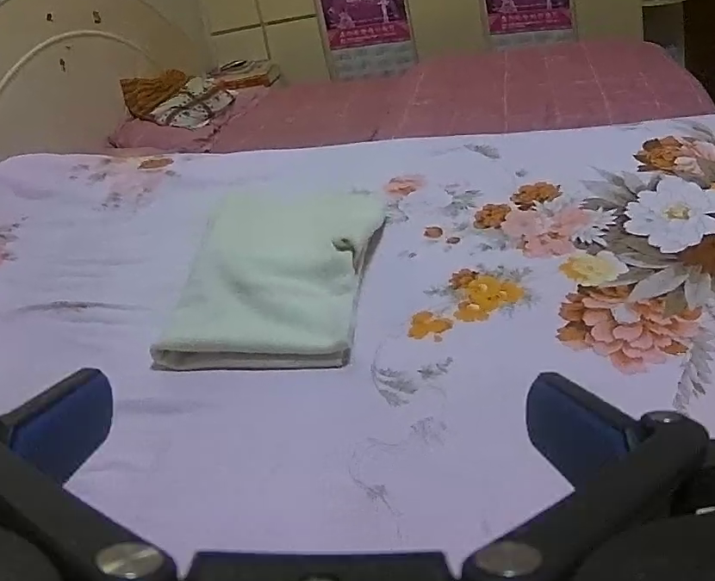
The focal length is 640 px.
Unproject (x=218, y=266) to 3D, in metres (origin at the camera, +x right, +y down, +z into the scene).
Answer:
(-0.150, -0.025, 0.686)

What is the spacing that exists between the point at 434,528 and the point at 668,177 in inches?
20.17

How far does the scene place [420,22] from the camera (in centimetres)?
276.4

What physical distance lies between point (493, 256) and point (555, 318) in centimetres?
11.7

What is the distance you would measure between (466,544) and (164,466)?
225 millimetres

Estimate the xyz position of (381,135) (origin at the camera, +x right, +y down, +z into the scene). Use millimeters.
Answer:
(68, -434, 1779)

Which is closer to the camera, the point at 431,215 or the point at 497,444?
the point at 497,444

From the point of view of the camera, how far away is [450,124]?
5.693 feet

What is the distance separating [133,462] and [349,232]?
0.349 metres

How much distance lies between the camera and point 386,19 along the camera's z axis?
109.32 inches

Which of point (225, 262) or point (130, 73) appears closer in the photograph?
point (225, 262)

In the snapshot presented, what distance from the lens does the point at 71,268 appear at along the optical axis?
746 mm

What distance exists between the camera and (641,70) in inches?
76.35

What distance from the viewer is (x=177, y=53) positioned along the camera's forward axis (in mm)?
2556

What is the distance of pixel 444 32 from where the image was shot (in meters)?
2.770

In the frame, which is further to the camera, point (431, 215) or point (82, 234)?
point (82, 234)

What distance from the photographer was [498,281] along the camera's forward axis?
0.571 m

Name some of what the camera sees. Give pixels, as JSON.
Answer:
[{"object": "bedspread", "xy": [511, 434]}]
